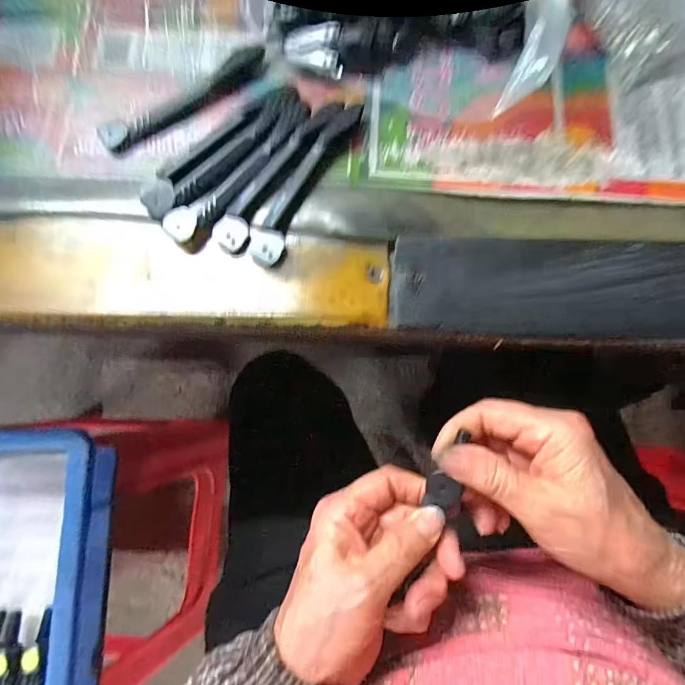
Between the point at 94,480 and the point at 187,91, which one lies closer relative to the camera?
the point at 187,91

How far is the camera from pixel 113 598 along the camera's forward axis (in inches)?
29.18

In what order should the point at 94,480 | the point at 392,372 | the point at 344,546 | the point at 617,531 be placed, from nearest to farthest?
the point at 617,531 → the point at 344,546 → the point at 94,480 → the point at 392,372

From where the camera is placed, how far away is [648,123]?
0.754 ft

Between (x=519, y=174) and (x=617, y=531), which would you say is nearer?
(x=617, y=531)

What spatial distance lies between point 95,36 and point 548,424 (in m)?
0.349

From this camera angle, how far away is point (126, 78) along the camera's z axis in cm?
24.1

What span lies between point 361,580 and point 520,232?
0.642 feet

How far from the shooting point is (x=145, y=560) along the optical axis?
2.530 ft

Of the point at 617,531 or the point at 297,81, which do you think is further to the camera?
the point at 297,81

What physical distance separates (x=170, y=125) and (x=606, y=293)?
0.255 m

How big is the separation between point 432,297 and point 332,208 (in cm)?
7.2

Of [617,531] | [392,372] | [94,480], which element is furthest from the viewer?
[392,372]

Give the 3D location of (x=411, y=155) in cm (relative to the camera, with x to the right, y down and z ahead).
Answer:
(3.8, -10.5, 22.7)

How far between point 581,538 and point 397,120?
239 millimetres

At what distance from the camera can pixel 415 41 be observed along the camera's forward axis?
0.788 ft

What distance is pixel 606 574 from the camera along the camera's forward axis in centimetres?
19.1

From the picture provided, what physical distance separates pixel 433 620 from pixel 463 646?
0.026 m

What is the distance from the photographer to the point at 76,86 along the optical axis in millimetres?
243

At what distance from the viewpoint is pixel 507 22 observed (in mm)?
231

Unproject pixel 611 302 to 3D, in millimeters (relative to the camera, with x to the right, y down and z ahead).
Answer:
(133, -20, 200)

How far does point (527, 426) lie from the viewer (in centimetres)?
21.2

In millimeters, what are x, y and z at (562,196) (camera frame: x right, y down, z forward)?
(118, -78, 218)
